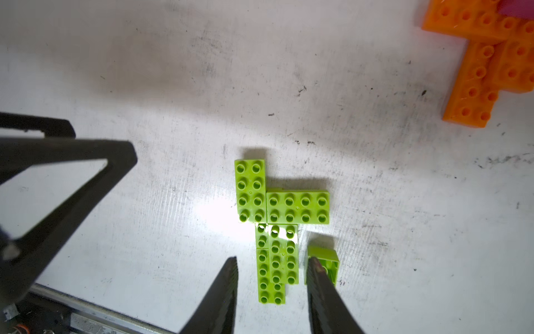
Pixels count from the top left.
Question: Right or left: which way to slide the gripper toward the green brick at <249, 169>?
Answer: Left

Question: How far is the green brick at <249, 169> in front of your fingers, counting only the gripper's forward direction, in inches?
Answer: 4.2 in

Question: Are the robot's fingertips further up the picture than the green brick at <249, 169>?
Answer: No

